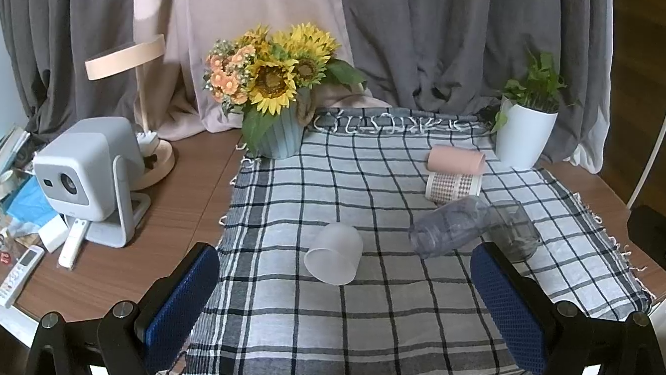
Would a 3.2 cm slot accommodate the white cup at (333,256) widthwise? Yes or no? No.
What is the direct line distance between the white cup at (333,256) and the checked cloth at (283,344)? 12.5 cm.
Where along the depth axis is the checked cloth, counting from the camera? 30.5 cm.
